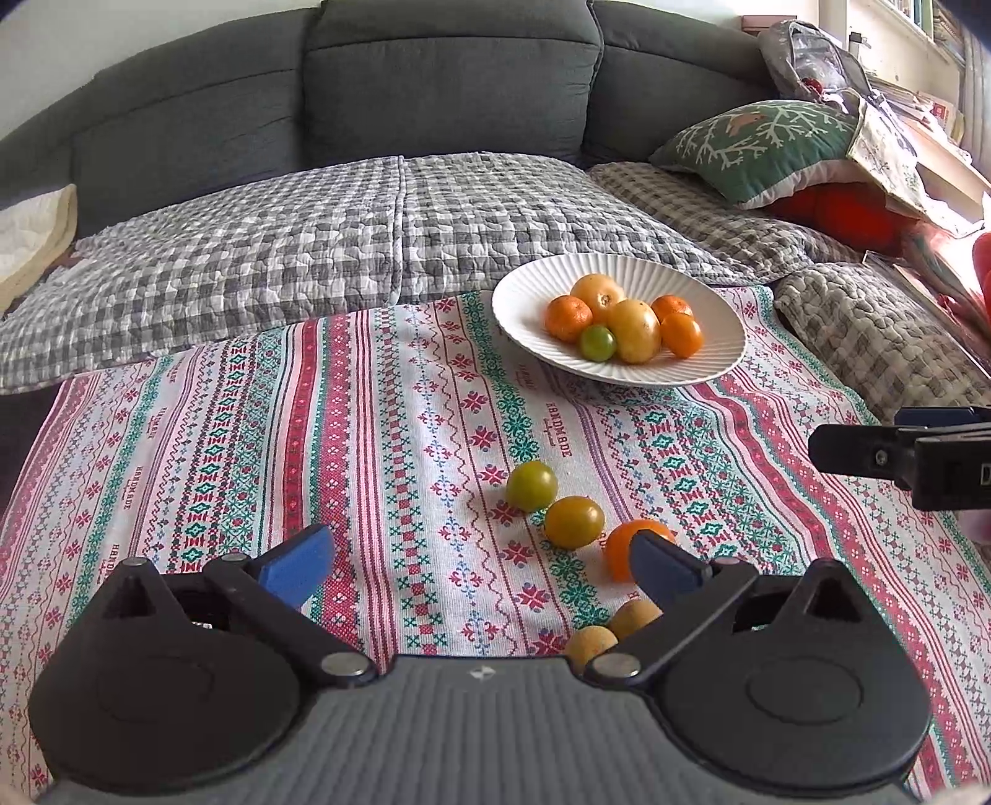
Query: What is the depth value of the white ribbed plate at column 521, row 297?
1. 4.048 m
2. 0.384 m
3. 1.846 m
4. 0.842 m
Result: 2
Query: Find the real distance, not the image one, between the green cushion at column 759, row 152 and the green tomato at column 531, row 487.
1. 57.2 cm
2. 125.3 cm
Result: 1
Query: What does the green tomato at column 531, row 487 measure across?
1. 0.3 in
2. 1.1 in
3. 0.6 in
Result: 2
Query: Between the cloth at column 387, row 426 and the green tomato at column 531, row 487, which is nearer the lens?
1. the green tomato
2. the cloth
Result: 1
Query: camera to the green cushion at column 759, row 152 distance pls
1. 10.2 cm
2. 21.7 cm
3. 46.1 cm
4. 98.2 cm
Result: 3
